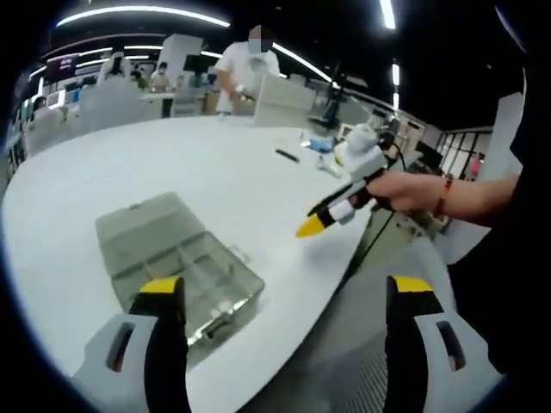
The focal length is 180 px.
I want to know how far the spot at (399, 231) is from the camera. -> Approximately 6.5ft.
Estimate the distance that separates the spot at (399, 231) and the spot at (275, 145). -> Approximately 6.6ft.
From the viewpoint of this shot, is the spot at (250, 124) under 2ft away? -> No.
Let me know how far beyond the spot at (402, 193) the spot at (235, 104) sits along the viewing direction. -> Approximately 3.7ft.
Of the spot at (197, 78) and the spot at (300, 78), which lies nearer to the camera? -> The spot at (197, 78).
Guess how far the spot at (275, 145) is from the lens. -> Approximately 2.8ft.
